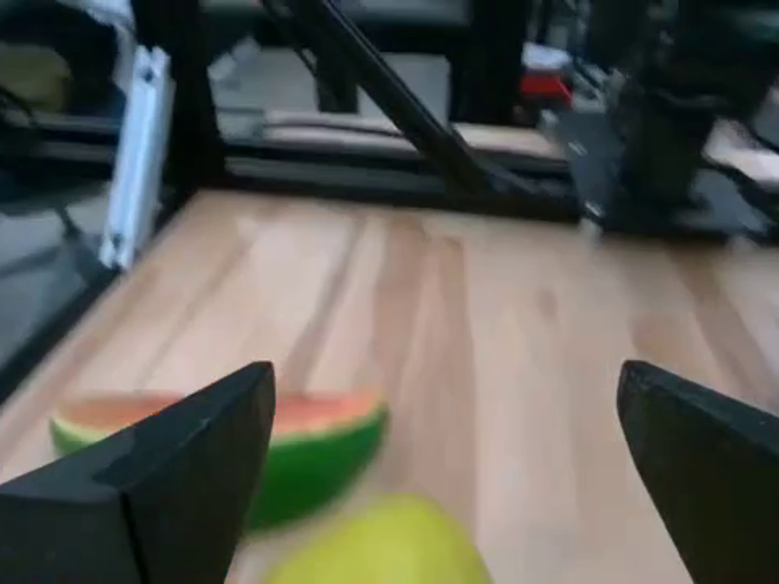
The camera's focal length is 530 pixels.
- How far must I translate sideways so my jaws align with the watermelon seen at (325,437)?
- Left 39mm.
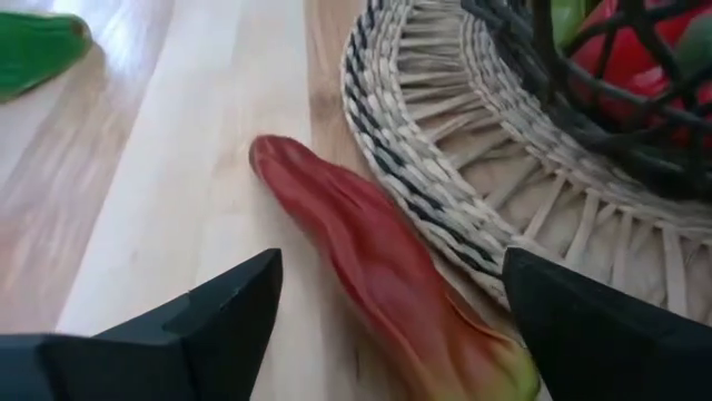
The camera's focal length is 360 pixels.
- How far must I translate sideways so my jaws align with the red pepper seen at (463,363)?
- Right 16mm.
